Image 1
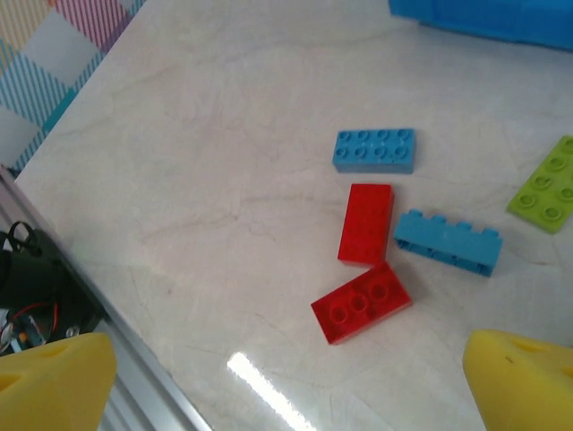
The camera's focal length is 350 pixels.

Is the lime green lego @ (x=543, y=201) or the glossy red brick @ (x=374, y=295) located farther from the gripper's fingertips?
The lime green lego.
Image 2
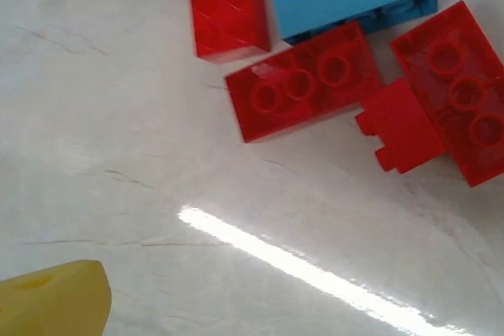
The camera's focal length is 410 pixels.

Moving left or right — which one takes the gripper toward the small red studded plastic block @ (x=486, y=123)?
Right.
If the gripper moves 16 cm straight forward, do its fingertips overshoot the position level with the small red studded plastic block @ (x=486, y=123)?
Yes.
